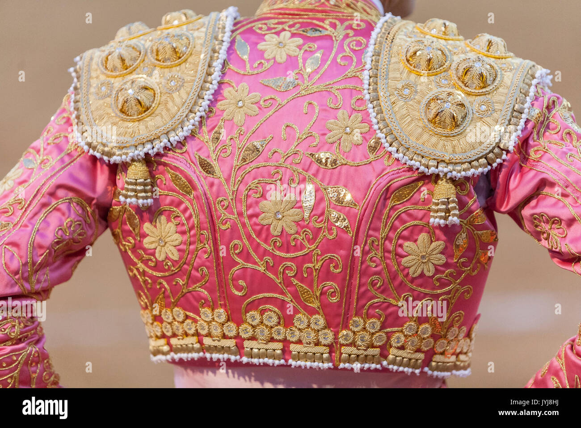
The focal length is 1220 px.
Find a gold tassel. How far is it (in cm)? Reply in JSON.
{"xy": [444, 203], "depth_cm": 122.3}
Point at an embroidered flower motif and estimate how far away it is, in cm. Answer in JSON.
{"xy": [280, 46], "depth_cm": 128.9}
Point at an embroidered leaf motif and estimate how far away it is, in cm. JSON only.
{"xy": [308, 200], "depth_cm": 124.6}
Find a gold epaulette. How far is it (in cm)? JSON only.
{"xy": [445, 100], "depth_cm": 123.4}
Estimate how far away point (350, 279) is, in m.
1.259
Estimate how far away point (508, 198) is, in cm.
125.0
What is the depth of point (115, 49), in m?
1.303
